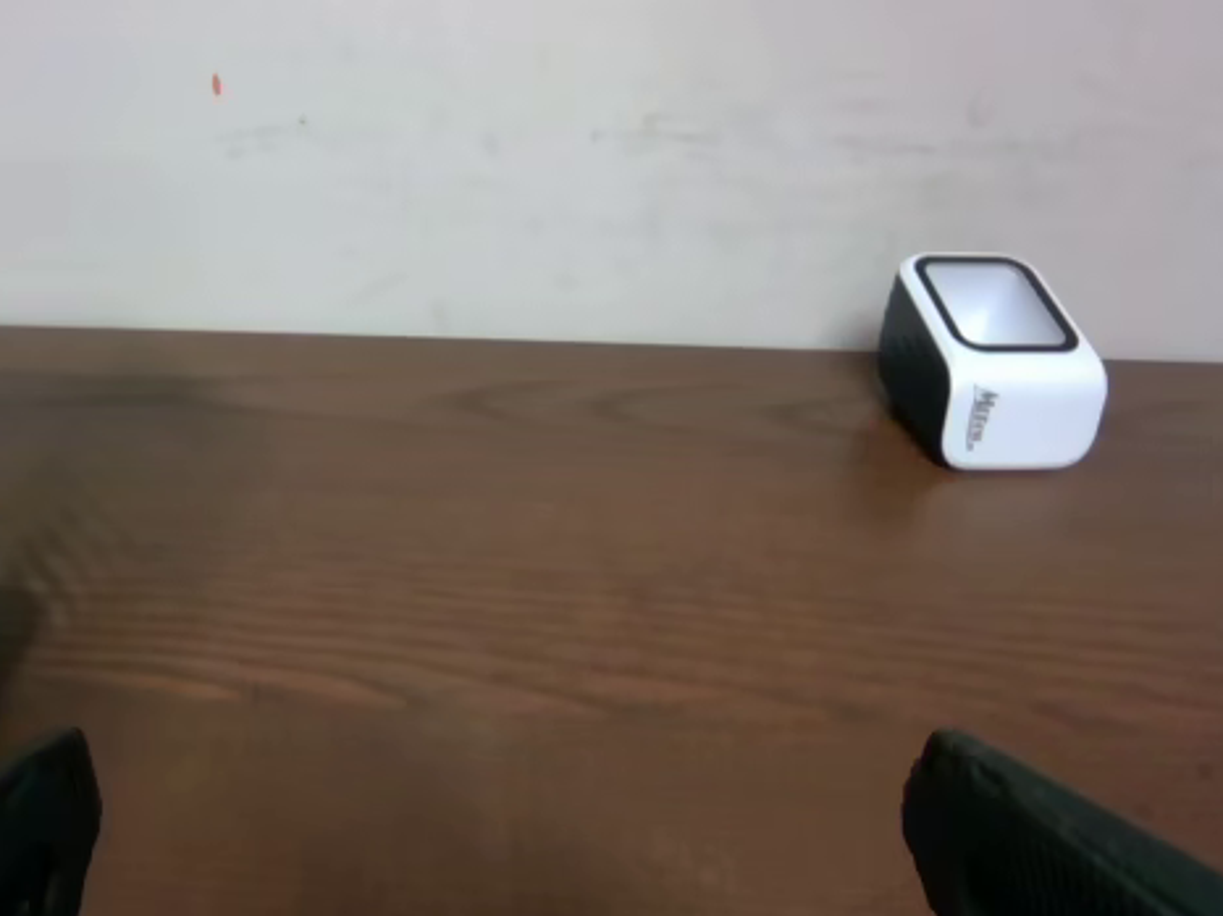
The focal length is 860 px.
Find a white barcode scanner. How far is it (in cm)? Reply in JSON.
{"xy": [995, 381], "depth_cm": 44.8}
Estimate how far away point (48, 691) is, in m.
0.324
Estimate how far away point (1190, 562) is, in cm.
40.1
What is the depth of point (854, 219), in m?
0.561
